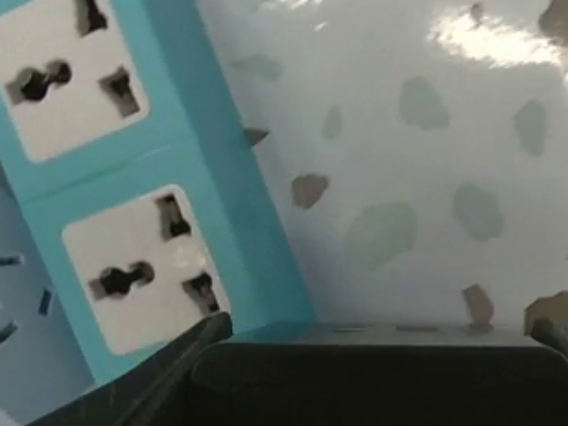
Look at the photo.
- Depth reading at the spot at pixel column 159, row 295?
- 17.2 centimetres
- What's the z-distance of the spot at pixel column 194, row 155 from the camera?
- 16.8 centimetres
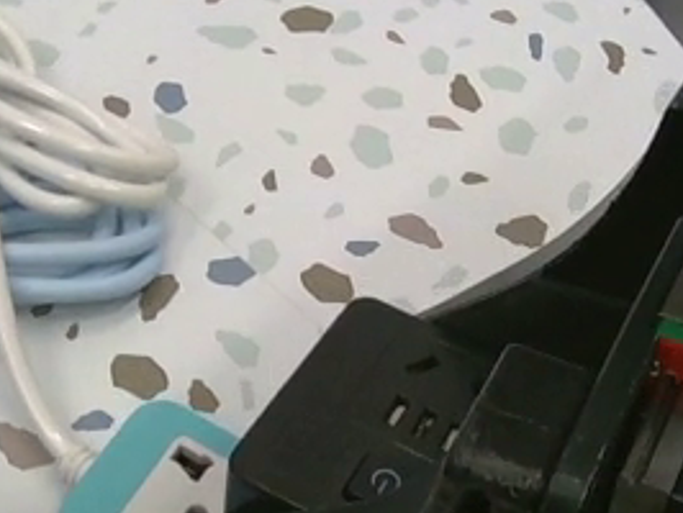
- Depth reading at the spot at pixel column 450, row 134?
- 39.0 centimetres
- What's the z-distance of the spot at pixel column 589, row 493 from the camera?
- 12.0 centimetres
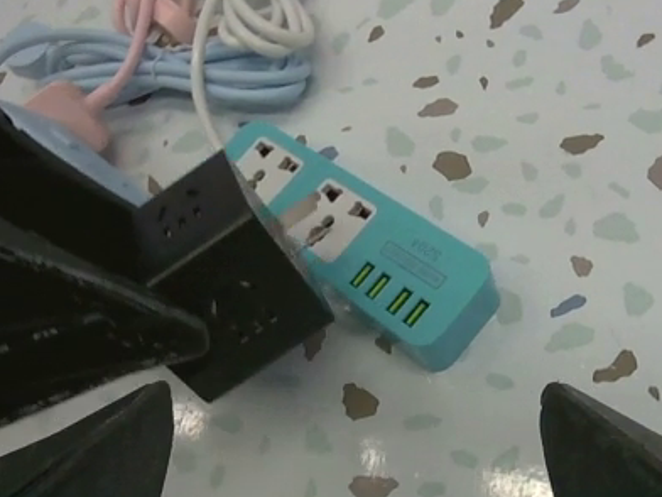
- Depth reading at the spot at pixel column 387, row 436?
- 27.9 centimetres
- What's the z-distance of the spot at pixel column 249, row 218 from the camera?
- 21.6 centimetres
